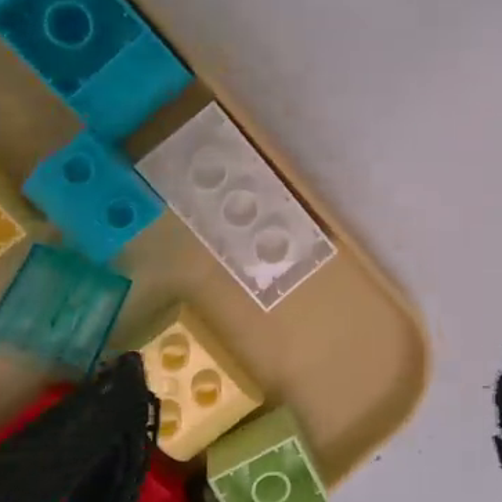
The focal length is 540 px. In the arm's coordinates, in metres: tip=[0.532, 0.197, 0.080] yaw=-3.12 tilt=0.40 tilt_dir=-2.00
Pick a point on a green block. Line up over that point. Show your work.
Green block: at (268, 469)
Spot straight below the gripper: (271, 266)
Gap right in the image: about -0.002 m
Gap up in the image: about -0.069 m
Image right, in the arm's axes = (cos(yaw), sin(yaw)) = (cos(-3.12), sin(-3.12)) = (-1.000, -0.022)
Image up, in the arm's axes = (-sin(yaw), cos(yaw)) = (0.022, -1.000)
Move = gap right * image right + gap up * image up = -0.002 * (-1.000, -0.022) + (-0.069) * (0.022, -1.000) = (0.000, 0.069) m
Target = tip + move = (0.532, 0.197) + (0.000, 0.069) = (0.532, 0.266) m
Length of the move = sqrt(0.000^2 + 0.069^2) = 0.069 m
Lined up before the move (within 0.02 m)? 0.069 >= 0.02, so no
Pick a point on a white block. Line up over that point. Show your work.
White block: at (234, 208)
Spot straight below the gripper: (271, 266)
Gap right in the image: about -0.012 m
Gap up in the image: about 0.020 m
Image right, in the arm's axes = (cos(yaw), sin(yaw)) = (cos(-3.12), sin(-3.12)) = (-1.000, -0.022)
Image up, in the arm's axes = (-sin(yaw), cos(yaw)) = (0.022, -1.000)
Move = gap right * image right + gap up * image up = -0.012 * (-1.000, -0.022) + 0.020 * (0.022, -1.000) = (0.012, -0.020) m
Target = tip + move = (0.532, 0.197) + (0.012, -0.020) = (0.544, 0.177) m
Length of the move = sqrt(0.012^2 + (-0.020)^2) = 0.023 m
Lined up before the move (within 0.02 m)? 0.023 >= 0.02, so no
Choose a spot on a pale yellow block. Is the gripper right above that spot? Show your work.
Pale yellow block: at (195, 383)
Spot straight below the gripper: (271, 266)
Gap right in the image: about -0.026 m
Gap up in the image: about -0.036 m
Image right, in the arm's axes = (cos(yaw), sin(yaw)) = (cos(-3.12), sin(-3.12)) = (-1.000, -0.022)
Image up, in the arm's axes = (-sin(yaw), cos(yaw)) = (0.022, -1.000)
Move = gap right * image right + gap up * image up = -0.026 * (-1.000, -0.022) + (-0.036) * (0.022, -1.000) = (0.025, 0.037) m
Target = tip + move = (0.532, 0.197) + (0.025, 0.037) = (0.557, 0.234) m
Length of the move = sqrt(0.025^2 + 0.037^2) = 0.045 m
Lined up (within 0.02 m)? 0.045 >= 0.02, so no
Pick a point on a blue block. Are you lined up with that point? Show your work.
Blue block: at (79, 32)
Spot straight below the gripper: (271, 266)
Gap right in the image: about -0.054 m
Gap up in the image: about 0.074 m
Image right, in the arm's axes = (cos(yaw), sin(yaw)) = (cos(-3.12), sin(-3.12)) = (-1.000, -0.022)
Image up, in the arm's axes = (-sin(yaw), cos(yaw)) = (0.022, -1.000)
Move = gap right * image right + gap up * image up = -0.054 * (-1.000, -0.022) + 0.074 * (0.022, -1.000) = (0.056, -0.073) m
Target = tip + move = (0.532, 0.197) + (0.056, -0.073) = (0.588, 0.124) m
Length of the move = sqrt(0.056^2 + (-0.073)^2) = 0.092 m
Lined up (within 0.02 m)? 0.092 >= 0.02, so no
